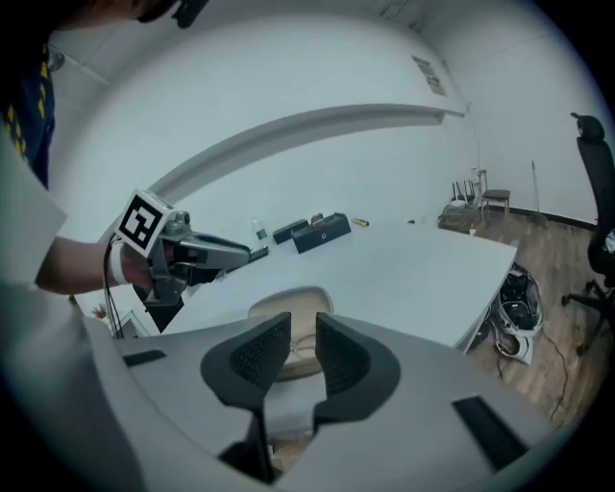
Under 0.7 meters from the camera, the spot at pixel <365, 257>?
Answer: yes
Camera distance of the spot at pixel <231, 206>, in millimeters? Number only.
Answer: 929
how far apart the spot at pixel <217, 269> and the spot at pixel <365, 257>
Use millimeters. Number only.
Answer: 355
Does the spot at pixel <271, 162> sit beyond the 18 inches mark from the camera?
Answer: yes
